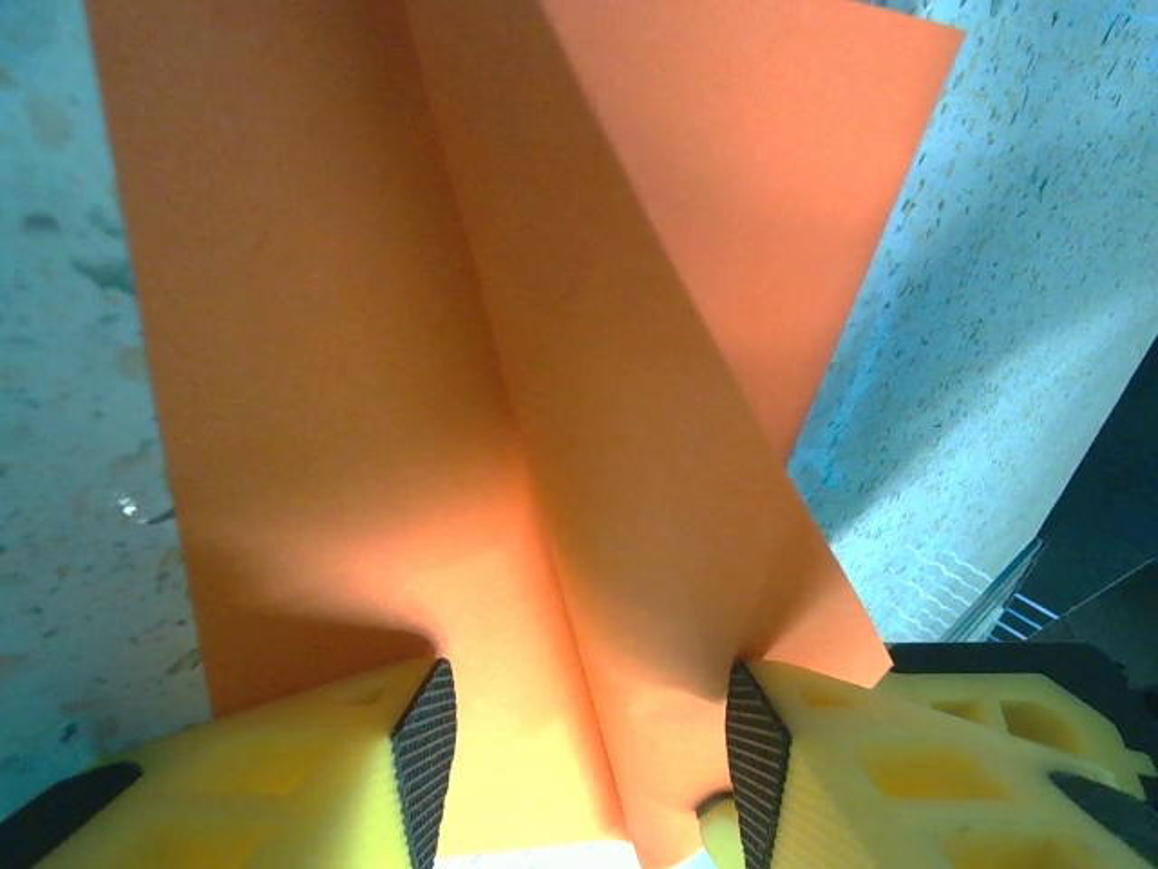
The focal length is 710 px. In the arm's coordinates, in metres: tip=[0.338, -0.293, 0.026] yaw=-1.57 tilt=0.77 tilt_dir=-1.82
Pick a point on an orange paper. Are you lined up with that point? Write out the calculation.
Orange paper: pixel (467, 429)
Spot straight below the gripper: (519, 626)
Gap right in the image ≈ -0.005 m
Gap up in the image ≈ 0.038 m
Image right, in the arm's axes = (cos(yaw), sin(yaw)) = (cos(-1.57), sin(-1.57)) = (0.001, -1.000)
Image up, in the arm's axes = (-sin(yaw), cos(yaw)) = (1.000, 0.001)
Move = gap right × image right + gap up × image up = -0.005 × (0.001, -1.000) + 0.038 × (1.000, 0.001) = (0.038, 0.005) m
New position = tip + move = (0.338, -0.293) + (0.038, 0.005) = (0.376, -0.288) m
Distance to move = √(0.038² + 0.005²) = 0.038 m
Lined up (within 0.02 m)? 0.038 ≥ 0.02, so no
